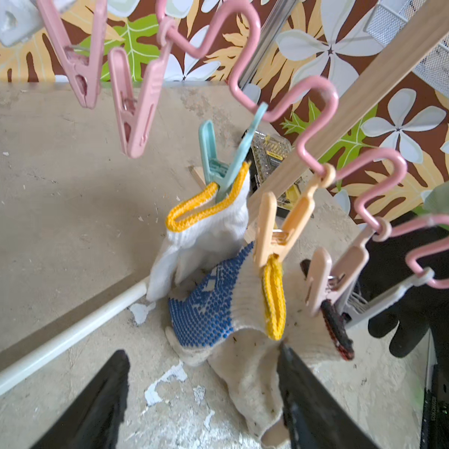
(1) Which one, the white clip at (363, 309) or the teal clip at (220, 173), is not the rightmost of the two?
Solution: the teal clip
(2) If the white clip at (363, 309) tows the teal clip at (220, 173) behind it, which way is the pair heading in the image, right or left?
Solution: right
